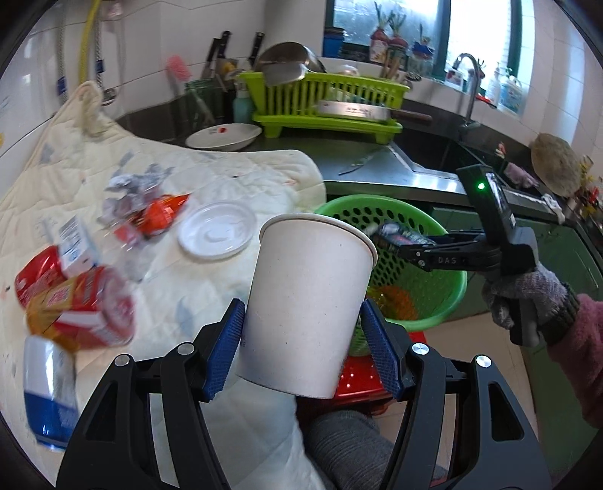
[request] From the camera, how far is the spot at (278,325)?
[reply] 9.5 cm
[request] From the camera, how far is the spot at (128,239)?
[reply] 19.8 cm
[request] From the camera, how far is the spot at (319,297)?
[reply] 9.9 cm
